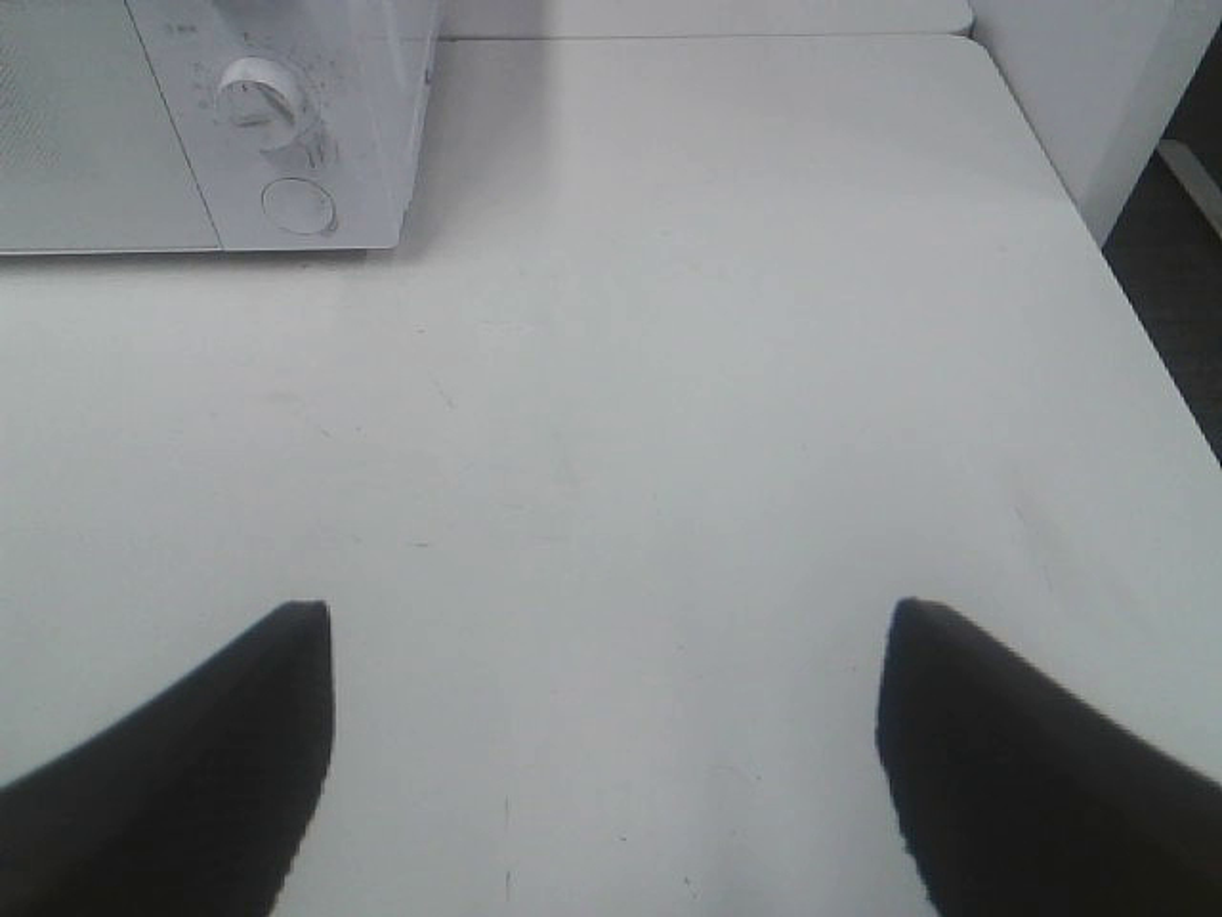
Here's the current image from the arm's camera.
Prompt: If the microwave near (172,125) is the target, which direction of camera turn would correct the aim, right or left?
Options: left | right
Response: left

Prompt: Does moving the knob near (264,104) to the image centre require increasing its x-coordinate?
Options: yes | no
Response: yes

